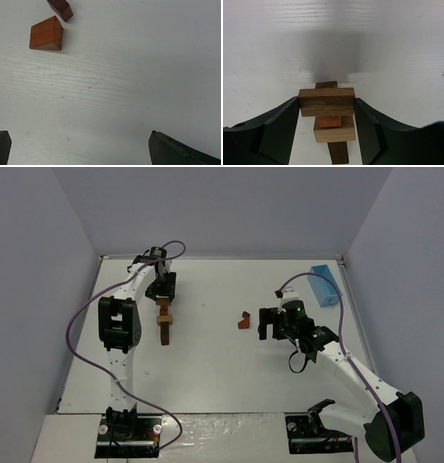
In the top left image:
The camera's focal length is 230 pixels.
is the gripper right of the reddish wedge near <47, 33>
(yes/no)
Yes
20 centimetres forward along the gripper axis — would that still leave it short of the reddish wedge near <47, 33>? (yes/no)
No
